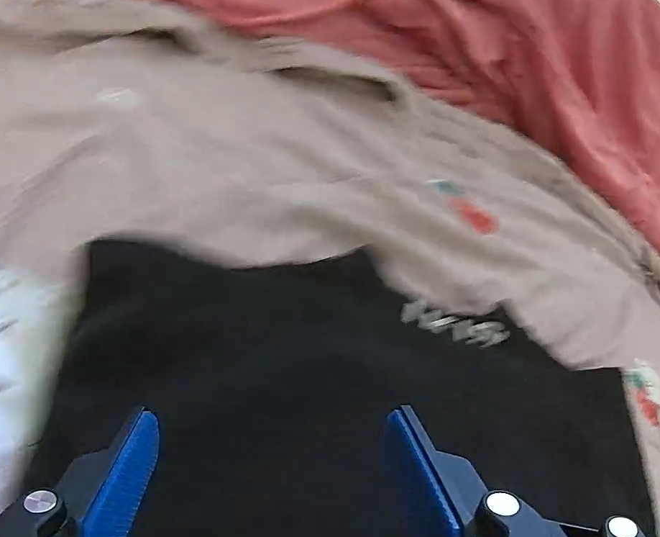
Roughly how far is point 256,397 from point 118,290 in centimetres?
7.7

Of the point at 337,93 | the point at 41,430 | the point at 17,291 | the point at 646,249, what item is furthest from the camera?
the point at 646,249

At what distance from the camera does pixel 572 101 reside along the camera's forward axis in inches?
20.86

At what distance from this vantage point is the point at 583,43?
52.2 cm

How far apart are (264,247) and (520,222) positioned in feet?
1.010

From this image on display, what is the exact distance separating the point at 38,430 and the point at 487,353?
0.260 metres

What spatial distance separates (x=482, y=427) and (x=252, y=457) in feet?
0.432

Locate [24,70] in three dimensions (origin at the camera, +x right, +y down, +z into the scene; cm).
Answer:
(-22.9, -16.3, 26.0)

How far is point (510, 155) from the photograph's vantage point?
509 millimetres

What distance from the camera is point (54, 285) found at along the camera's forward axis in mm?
185

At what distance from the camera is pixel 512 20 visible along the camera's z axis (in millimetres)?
483

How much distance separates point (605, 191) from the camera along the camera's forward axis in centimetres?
56.6

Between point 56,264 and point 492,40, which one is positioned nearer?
point 56,264

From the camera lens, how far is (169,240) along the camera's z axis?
0.235 meters

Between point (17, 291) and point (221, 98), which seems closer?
point (17, 291)

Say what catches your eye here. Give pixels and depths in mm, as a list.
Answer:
- black garment (306,353): 193 mm
- bed sheet (126,159): 252 mm

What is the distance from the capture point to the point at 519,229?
1.415ft

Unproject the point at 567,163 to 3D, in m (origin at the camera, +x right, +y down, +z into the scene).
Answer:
(0.347, -0.157, 0.565)
